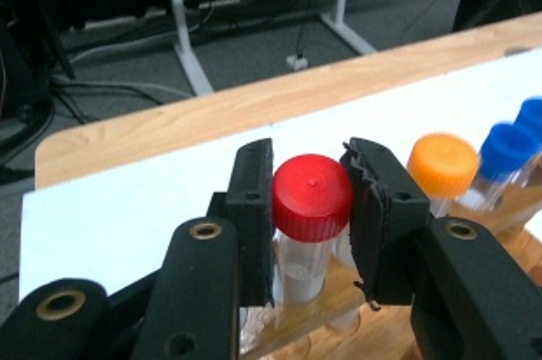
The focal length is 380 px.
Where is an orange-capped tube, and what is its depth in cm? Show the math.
Pixel: (443, 161)
Edges: (414, 144), (464, 191)
Size in pixels = sqrt((464 - 414)**2 + (191 - 144)**2) = 69 px
Real size ~ 2.2 cm
Depth = focal length * real size / size in pixels = 380 * 2.2 / 69 = 12.1 cm
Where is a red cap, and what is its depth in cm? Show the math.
Pixel: (312, 189)
Edges: (312, 154), (312, 242)
Size in pixels = 242 - 154 = 88 px
Real size ~ 2.3 cm
Depth = focal length * real size / size in pixels = 380 * 2.3 / 88 = 9.9 cm
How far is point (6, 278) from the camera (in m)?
0.94
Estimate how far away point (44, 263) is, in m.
0.24
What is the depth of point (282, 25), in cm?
189.1
